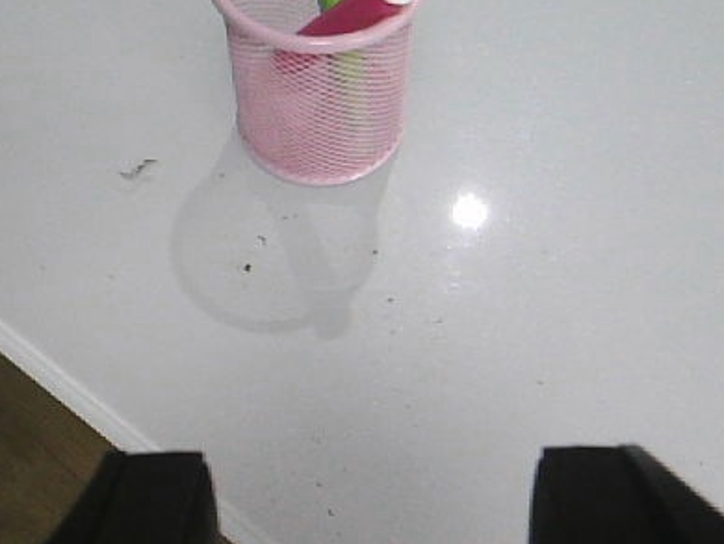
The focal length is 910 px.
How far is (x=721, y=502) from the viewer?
0.363m

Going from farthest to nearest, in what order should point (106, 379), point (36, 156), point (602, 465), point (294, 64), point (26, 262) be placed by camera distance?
point (36, 156)
point (26, 262)
point (106, 379)
point (294, 64)
point (602, 465)

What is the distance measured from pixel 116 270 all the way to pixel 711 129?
292mm

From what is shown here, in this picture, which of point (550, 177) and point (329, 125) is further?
point (550, 177)

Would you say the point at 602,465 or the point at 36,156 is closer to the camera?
the point at 602,465

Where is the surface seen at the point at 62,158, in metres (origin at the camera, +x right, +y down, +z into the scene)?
(-0.141, -0.053, 0.431)

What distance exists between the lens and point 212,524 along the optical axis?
0.108m

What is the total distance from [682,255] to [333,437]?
0.179 meters

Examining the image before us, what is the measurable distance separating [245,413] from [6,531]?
0.893 meters

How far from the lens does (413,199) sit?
0.426 metres

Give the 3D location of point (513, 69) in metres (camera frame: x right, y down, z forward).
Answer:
(0.077, -0.103, 0.465)

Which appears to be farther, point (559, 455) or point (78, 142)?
point (78, 142)

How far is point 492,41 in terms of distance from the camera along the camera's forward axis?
0.474 metres

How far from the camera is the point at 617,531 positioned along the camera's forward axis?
0.312 ft

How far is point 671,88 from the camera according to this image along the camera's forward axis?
46.3cm

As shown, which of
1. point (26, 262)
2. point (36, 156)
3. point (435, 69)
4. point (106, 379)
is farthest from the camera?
point (435, 69)

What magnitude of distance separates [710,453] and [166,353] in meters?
0.227

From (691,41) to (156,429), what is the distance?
330 mm

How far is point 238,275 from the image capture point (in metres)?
0.404

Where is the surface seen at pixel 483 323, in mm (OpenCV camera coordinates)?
(53, 23, 397)

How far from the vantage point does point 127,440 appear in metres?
0.367

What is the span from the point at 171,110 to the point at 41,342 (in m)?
0.131

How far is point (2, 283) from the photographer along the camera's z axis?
1.308ft
